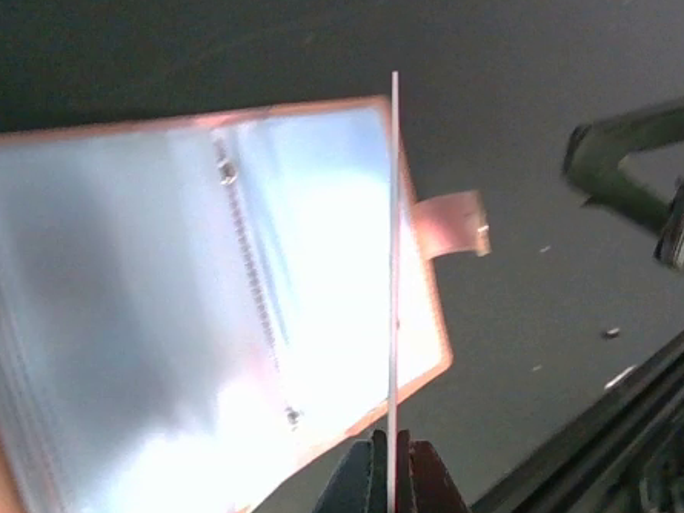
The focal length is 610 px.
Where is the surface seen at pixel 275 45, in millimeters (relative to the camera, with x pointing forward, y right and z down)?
(187, -20, -65)

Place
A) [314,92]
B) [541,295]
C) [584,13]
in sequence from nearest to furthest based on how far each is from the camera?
[314,92] → [541,295] → [584,13]

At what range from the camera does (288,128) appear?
18.2 centimetres

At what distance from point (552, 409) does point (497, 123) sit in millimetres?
145

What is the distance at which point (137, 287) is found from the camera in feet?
0.48

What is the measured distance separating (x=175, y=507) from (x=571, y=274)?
246 mm

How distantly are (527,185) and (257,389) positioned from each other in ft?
0.61

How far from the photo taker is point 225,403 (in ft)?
0.52

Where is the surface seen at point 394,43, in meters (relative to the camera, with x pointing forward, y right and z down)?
(0.227, 0.020, -0.080)

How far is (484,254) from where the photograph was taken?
0.856ft

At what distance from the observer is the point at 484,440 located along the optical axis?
252 millimetres

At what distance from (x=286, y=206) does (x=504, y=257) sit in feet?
0.43

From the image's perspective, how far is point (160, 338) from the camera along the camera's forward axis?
149 millimetres

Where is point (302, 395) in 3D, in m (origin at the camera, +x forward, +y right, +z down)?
(0.178, -0.011, 0.041)

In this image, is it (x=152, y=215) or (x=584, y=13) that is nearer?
(x=152, y=215)

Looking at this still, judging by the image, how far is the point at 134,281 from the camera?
0.15 meters

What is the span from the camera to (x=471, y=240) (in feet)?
0.68

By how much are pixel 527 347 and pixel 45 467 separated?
0.22 m

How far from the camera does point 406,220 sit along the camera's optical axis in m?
0.22

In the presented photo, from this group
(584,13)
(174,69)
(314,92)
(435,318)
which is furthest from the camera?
(584,13)

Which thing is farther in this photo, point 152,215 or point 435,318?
point 435,318

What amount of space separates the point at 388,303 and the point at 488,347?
0.07 m

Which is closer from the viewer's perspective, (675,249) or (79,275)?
(675,249)
